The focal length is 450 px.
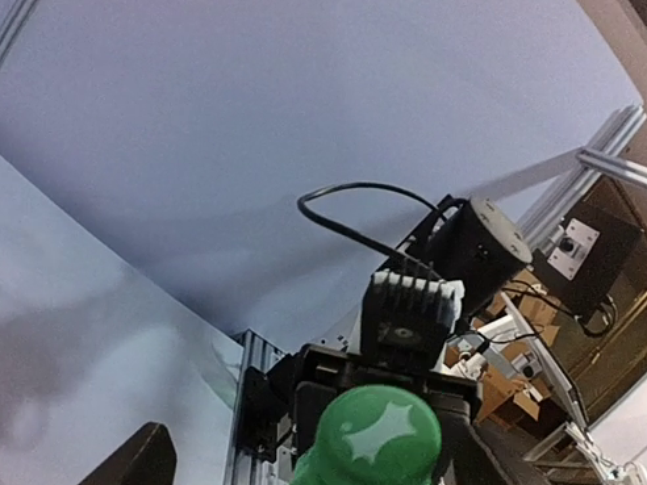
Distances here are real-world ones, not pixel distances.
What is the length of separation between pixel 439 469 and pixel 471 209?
0.492ft

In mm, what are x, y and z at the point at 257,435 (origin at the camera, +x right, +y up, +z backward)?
(-101, -299, -644)

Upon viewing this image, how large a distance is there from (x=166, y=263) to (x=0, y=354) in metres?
0.418

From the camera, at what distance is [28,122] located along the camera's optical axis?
0.702 metres

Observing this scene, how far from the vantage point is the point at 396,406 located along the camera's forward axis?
0.098 meters

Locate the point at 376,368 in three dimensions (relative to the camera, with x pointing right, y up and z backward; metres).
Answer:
(0.027, -0.064, -0.221)

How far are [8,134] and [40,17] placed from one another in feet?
0.771

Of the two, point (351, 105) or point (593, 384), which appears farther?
point (593, 384)

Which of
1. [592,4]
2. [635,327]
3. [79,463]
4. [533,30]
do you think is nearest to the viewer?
[79,463]

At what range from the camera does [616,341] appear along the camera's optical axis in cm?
415.7

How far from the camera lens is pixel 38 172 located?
28.96 inches

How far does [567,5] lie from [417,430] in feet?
2.905

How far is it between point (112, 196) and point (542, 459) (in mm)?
3813

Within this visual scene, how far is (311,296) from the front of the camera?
2.836 feet

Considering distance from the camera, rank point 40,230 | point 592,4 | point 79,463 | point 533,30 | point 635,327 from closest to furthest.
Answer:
point 79,463
point 40,230
point 533,30
point 592,4
point 635,327

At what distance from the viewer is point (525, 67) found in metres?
0.727

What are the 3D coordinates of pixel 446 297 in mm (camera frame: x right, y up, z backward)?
(47, -21, -168)

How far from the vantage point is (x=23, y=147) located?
716 mm

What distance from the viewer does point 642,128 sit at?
253.0 cm

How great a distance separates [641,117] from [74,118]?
1116 millimetres

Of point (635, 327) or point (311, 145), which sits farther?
point (635, 327)

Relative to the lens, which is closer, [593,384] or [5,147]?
[5,147]

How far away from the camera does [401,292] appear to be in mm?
167
